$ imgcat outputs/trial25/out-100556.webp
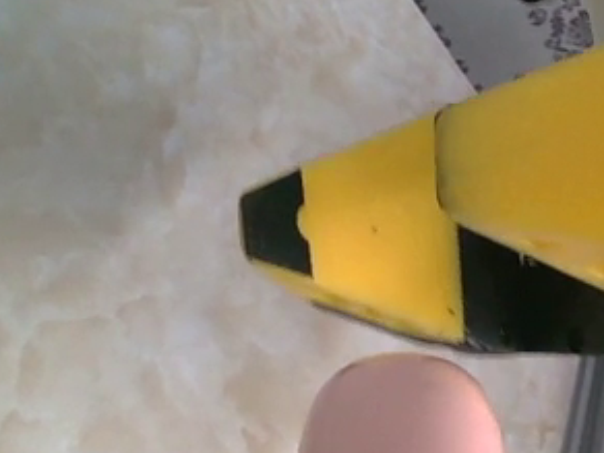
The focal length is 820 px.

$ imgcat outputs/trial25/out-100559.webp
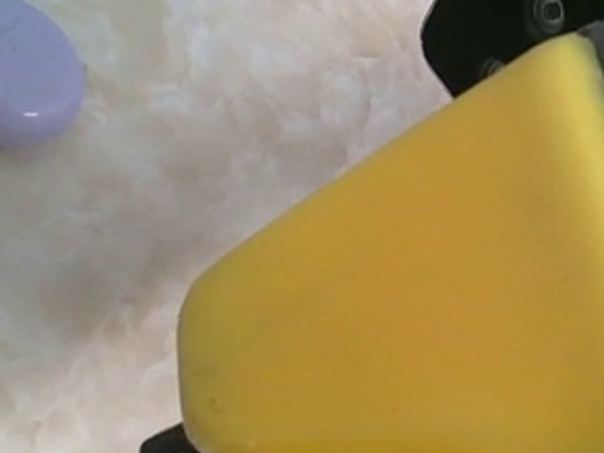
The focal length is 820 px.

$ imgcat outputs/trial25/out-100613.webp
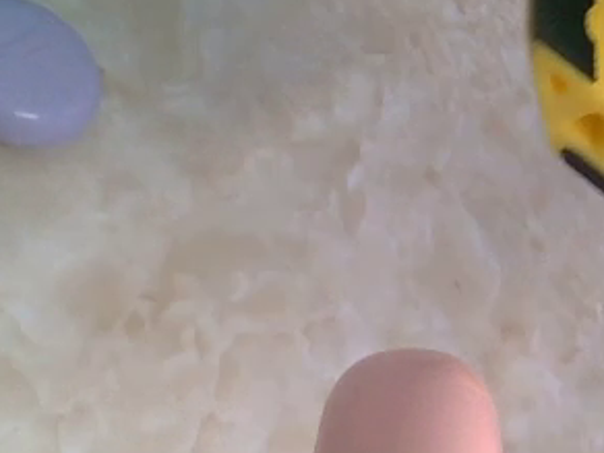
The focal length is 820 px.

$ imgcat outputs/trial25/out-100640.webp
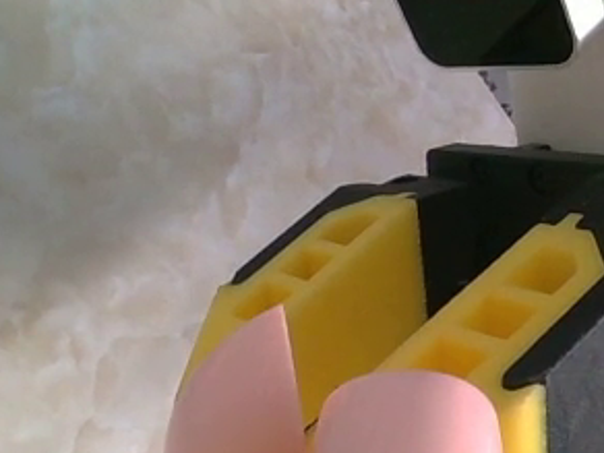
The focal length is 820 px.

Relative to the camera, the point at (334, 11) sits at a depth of 20in.
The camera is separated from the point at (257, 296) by 6in.
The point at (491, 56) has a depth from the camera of 6in.
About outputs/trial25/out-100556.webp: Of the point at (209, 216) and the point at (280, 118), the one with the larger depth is the point at (280, 118).
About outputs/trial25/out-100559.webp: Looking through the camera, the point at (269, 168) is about 13in away.
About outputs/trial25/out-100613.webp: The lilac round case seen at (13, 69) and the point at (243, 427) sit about 5in from each other.
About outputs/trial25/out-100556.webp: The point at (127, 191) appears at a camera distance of 13in.
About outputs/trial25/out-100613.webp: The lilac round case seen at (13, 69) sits 10in from the camera.
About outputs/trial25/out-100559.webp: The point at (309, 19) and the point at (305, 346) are 14in apart.
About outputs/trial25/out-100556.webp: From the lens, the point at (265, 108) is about 16in away.
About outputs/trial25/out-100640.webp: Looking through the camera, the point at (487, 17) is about 6in away.
